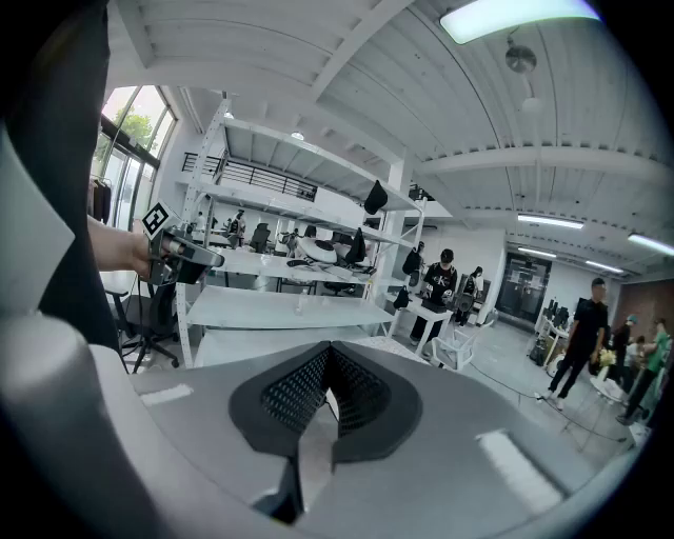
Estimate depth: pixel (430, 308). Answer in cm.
166.2 cm, roughly.
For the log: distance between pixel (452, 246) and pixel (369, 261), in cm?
Close to 402.7 cm.
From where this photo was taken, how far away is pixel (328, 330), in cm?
I'd estimate 188.9 cm.
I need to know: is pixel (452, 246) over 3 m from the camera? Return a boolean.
True
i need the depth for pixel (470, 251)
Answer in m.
It's roughly 3.584 m from the lens.
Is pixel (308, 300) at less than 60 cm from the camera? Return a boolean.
False
